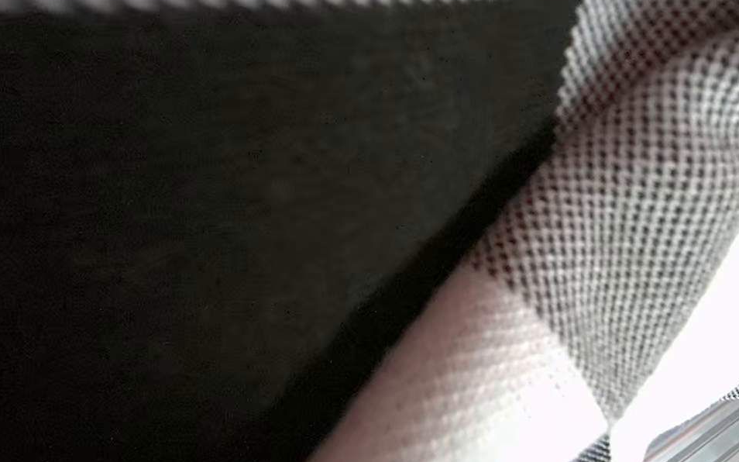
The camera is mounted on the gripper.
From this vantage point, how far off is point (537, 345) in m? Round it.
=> I'd say 0.08 m.
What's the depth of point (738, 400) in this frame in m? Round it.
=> 0.21 m.
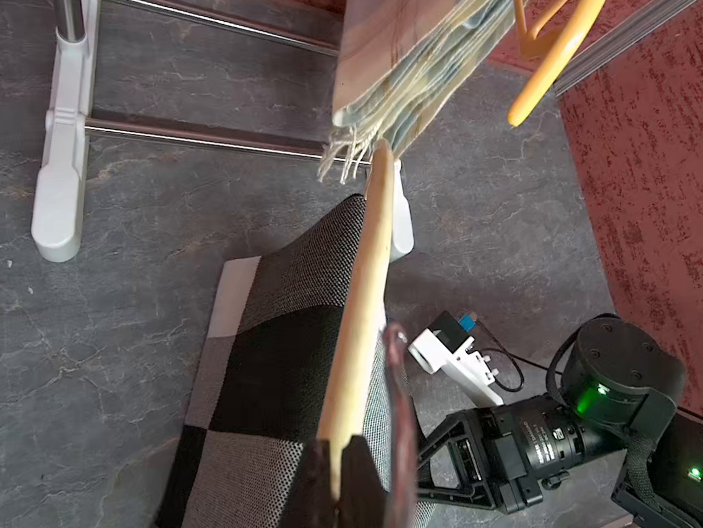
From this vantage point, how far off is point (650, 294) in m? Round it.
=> I'd say 0.77 m.
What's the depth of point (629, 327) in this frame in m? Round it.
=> 0.33 m.
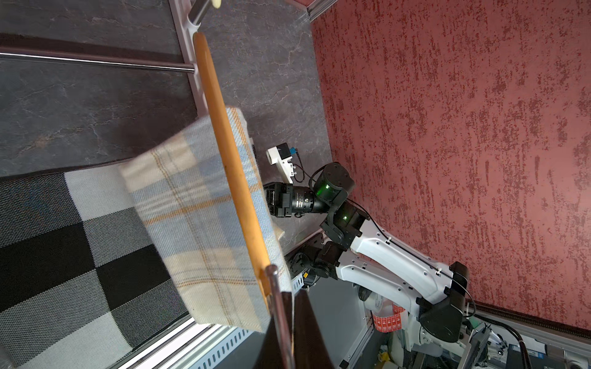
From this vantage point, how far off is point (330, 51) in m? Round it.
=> I'd say 0.78 m.
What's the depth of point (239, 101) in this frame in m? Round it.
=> 0.54 m.
